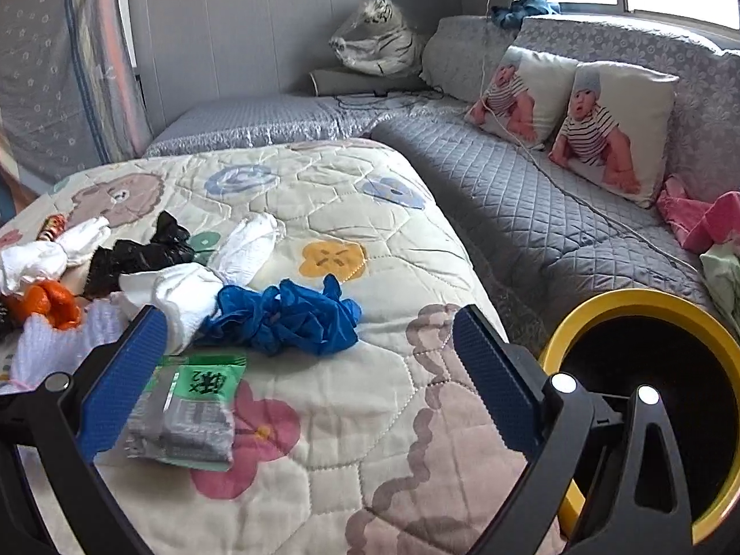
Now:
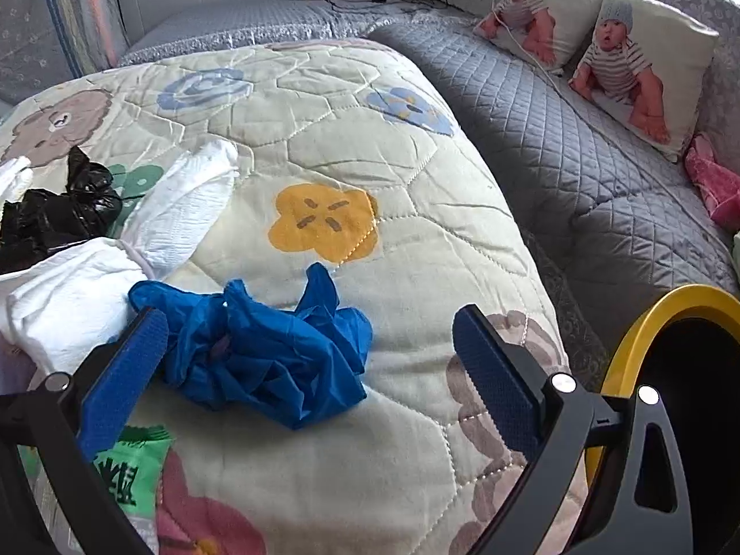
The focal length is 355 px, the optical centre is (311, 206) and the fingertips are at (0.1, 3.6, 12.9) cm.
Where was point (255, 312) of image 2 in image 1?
[298, 289]
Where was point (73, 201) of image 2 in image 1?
[163, 247]
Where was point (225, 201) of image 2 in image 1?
[270, 251]
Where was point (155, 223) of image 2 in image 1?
[230, 258]
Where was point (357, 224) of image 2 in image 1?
[354, 262]
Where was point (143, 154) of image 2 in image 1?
[202, 224]
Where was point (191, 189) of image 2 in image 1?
[252, 239]
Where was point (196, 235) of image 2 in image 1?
[254, 267]
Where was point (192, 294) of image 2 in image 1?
[257, 291]
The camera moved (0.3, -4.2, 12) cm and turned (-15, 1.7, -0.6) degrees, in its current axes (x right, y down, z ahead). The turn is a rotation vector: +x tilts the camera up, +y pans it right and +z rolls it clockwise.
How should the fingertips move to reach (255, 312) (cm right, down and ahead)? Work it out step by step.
Same point in image 1: (298, 289)
Lens distortion: small
With the camera's turn undone = (298, 289) rotated by (15, -1.7, 0.6) degrees = (287, 194)
Parallax in y = 194 - 312 = -118 px
Pixels from centre = 194 - 206 = -12 px
Depth = (focal length * move down - pixels from centre * move ahead) / parallax = (355 * (-4.2) - (-12) * 12) / (-118) = (-1491 - (-144)) / (-118) = -1347 / (-118) = 11.4 cm
Right of the camera = (x - centre x) * depth / focal length = (255 - 311) * 11.4 / 355 = -1.8 cm
Down from the camera = (y - centre y) * depth / focal length = (312 - 206) * 11.4 / 355 = 3.4 cm
Offset = (right, down, depth) - fingertips = (-1.8, 3.4, 11.4) - (0.1, 3.6, 12.9) = (-1.9, -0.2, -1.5) cm
Between the fingers? yes
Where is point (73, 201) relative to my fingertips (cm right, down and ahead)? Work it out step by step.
Same point in image 1: (163, 247)
Lens distortion: too large to triangulate
Depth ≈ 18.9 cm
Right of the camera ≈ -15.2 cm
Down from the camera ≈ -0.3 cm
Offset = (right, down, depth) - fingertips = (-15.2, -0.3, 18.9) - (0.1, 3.6, 12.9) = (-15.3, -3.9, 6.0) cm
Between the fingers? no
